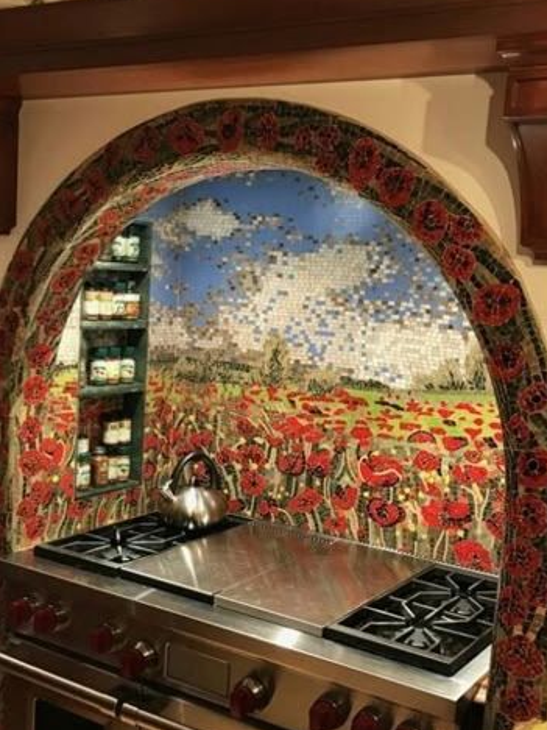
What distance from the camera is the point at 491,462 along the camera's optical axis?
99.1 inches

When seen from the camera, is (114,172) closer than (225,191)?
Yes

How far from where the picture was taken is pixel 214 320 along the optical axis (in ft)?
9.92

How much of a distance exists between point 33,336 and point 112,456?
1.93 ft

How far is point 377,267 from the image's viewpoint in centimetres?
267

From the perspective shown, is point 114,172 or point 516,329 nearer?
point 516,329

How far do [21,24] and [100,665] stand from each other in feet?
4.89

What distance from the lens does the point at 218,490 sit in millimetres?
2898

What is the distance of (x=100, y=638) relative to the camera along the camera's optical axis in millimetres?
2357

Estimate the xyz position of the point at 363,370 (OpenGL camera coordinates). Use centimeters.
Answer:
(25, -2, -272)

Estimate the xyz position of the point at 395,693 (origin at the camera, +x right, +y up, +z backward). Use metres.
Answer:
(0.24, -0.64, -1.93)

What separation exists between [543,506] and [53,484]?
1439 millimetres

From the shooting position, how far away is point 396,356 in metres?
2.66

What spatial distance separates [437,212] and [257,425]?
1.17 meters

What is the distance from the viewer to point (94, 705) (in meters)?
2.41

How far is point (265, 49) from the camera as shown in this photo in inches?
71.6

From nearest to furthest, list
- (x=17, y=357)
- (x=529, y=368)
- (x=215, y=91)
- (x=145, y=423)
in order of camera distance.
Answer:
(x=529, y=368) < (x=215, y=91) < (x=17, y=357) < (x=145, y=423)

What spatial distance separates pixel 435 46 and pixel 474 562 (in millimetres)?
1363

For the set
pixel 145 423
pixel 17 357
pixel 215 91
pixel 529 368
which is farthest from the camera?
pixel 145 423

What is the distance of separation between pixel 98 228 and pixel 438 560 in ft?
4.04

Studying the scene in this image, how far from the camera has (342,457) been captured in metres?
2.77

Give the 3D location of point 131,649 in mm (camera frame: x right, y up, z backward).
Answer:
(-334, -671, -2312)

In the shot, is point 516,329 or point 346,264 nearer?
point 516,329
